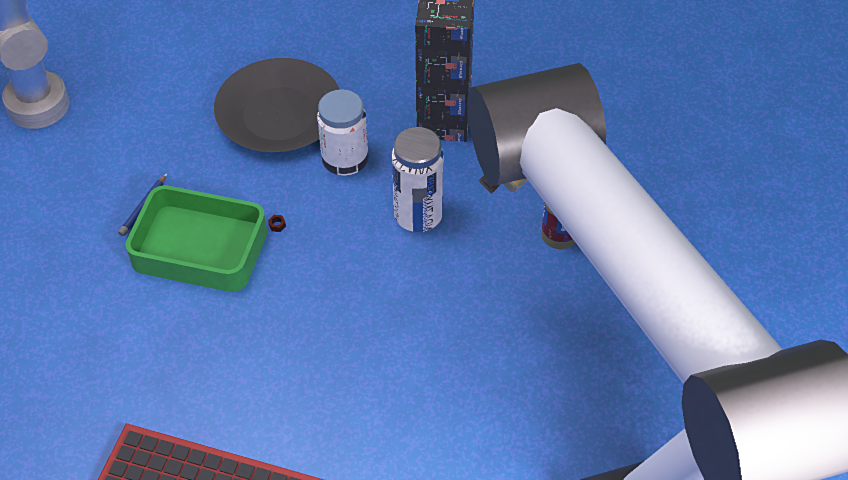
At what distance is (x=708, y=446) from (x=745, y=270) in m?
0.71

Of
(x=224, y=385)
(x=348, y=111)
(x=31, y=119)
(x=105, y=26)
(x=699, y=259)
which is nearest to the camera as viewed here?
(x=699, y=259)

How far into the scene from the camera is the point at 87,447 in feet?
4.71

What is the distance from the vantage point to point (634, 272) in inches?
38.90

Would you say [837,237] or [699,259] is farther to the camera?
[837,237]

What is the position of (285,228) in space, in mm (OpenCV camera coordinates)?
(-174, -14, 1619)

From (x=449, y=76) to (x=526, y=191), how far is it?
0.587 ft

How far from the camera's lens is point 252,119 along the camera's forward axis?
1725mm

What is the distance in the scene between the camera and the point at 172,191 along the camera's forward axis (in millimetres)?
1611

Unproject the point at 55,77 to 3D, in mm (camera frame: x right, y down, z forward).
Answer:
(-494, -218, 1730)

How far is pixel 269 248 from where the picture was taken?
63.02 inches

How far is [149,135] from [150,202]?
0.15 meters

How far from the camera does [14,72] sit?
1657 millimetres

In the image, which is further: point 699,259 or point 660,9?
point 660,9

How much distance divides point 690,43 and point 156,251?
2.605 ft

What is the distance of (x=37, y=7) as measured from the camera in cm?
186.3

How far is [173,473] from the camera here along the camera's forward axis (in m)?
1.40
